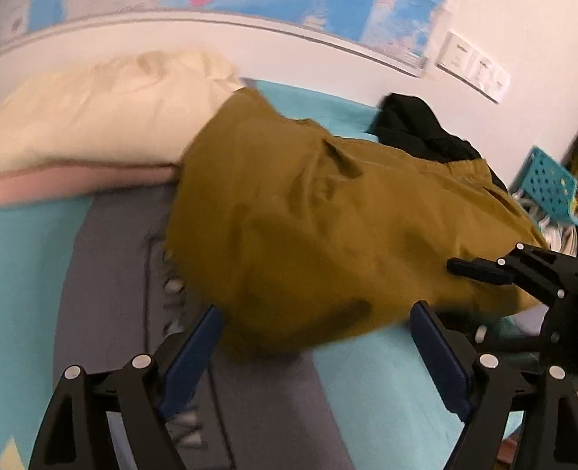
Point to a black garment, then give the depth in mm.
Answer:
[423, 129], 418 mm

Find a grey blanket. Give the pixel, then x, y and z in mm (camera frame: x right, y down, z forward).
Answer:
(107, 283), at (-129, 33, 156)

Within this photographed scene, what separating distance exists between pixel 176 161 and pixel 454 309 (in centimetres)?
26.3

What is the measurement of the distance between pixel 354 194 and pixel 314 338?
123mm

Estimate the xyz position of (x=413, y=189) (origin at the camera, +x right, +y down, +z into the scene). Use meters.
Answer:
(0.121, -0.045, 0.242)

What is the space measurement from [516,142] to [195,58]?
0.901m

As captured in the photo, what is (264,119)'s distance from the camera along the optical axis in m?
0.257

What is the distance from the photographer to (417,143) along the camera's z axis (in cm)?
41.5

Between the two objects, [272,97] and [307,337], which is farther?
[272,97]

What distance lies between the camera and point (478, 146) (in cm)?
59.0

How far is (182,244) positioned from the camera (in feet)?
0.512

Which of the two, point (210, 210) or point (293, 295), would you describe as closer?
point (293, 295)

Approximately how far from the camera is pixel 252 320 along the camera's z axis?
0.137 m

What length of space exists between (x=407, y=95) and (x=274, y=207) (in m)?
0.444

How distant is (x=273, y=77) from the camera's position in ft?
1.361

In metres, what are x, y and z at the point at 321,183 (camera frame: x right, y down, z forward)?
(0.026, -0.042, 0.218)

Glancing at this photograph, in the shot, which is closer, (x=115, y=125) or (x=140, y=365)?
(x=140, y=365)

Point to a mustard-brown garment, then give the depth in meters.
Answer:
(313, 217), 0.177 meters

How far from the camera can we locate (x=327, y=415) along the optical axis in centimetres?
13.4

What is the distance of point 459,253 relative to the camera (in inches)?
7.69
